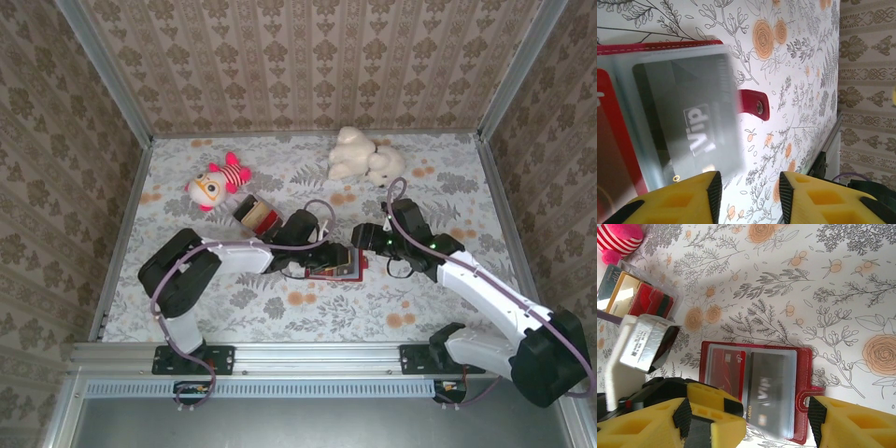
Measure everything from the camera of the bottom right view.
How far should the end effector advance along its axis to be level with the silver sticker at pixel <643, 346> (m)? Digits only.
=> 0.050
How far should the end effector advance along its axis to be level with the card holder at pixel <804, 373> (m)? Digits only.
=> 0.094
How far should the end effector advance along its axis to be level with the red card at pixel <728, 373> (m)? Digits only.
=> 0.130
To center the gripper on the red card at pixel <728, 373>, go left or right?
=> left
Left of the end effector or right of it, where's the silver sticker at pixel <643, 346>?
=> left
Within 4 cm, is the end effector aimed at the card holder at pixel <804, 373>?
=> no
